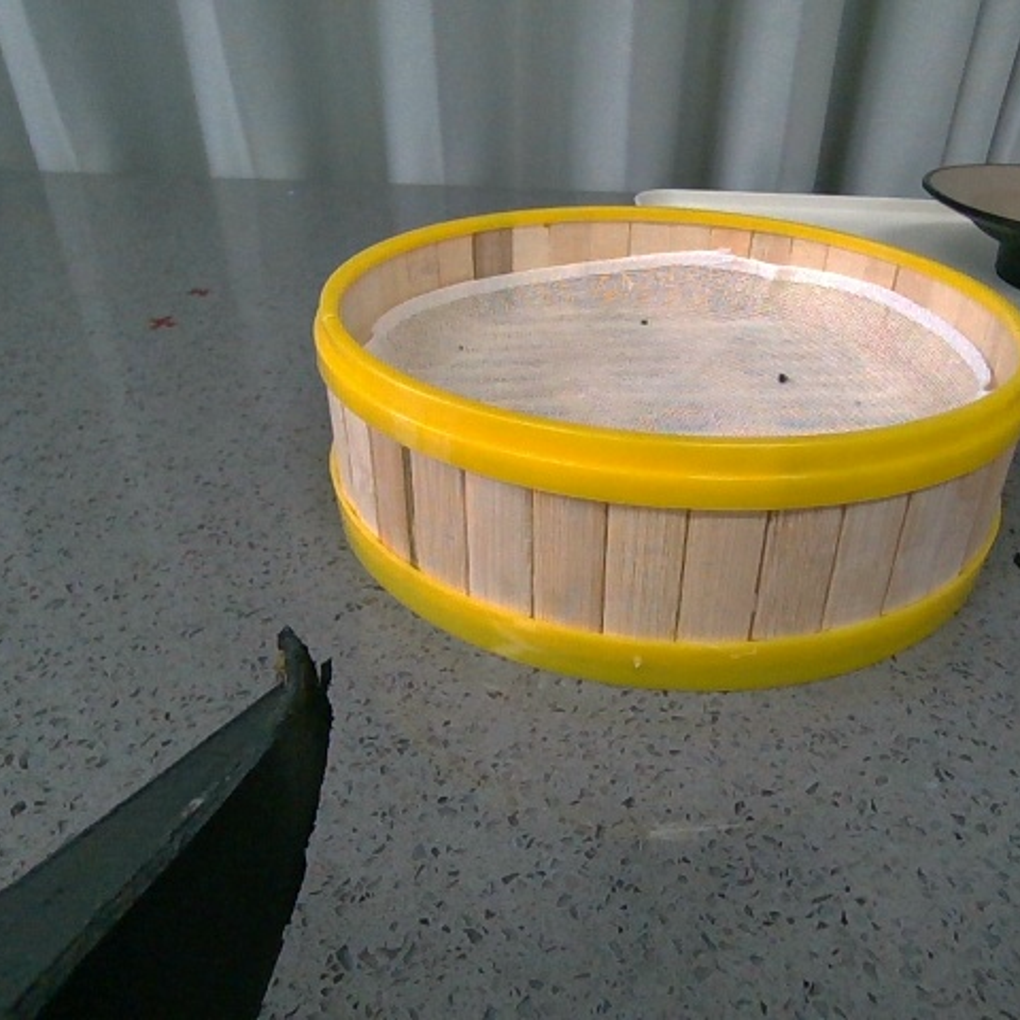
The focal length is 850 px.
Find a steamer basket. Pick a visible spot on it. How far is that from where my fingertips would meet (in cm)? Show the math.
Where the fingertips would meet: at (672, 701), depth ≈ 10.2 cm
Steamer basket: at (602, 553), depth ≈ 19.3 cm
Ahead = object depth - fingertip depth = 19.3 - 10.2 = 9.1 cm
Right of the fingertips ≈ -0.8 cm
Down from the fingertips ≈ -1.4 cm
Total distance = sqrt(ahead^2 + right^2 + down^2) = sqrt(9.1^2 + (-0.8)^2 + (-1.4)^2) = 9.2 cm
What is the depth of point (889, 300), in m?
0.33
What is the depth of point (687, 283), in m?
0.36
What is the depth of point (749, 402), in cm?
28.9
